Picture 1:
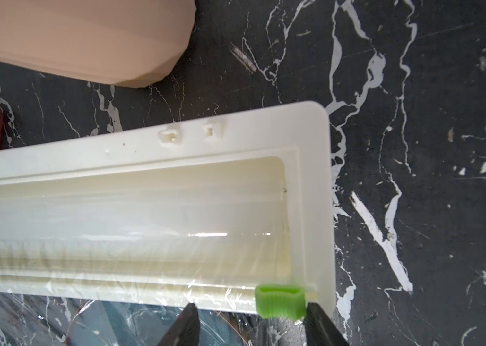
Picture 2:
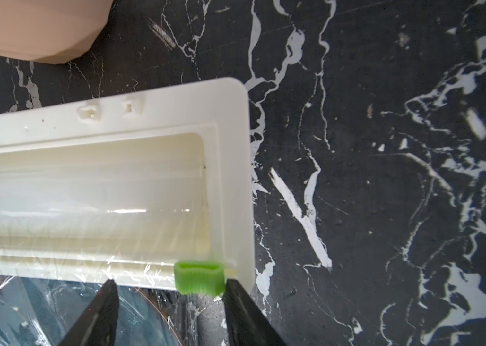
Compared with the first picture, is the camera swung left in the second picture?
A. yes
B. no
B. no
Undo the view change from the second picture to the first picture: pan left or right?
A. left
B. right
B. right
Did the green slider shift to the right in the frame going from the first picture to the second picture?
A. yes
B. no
B. no
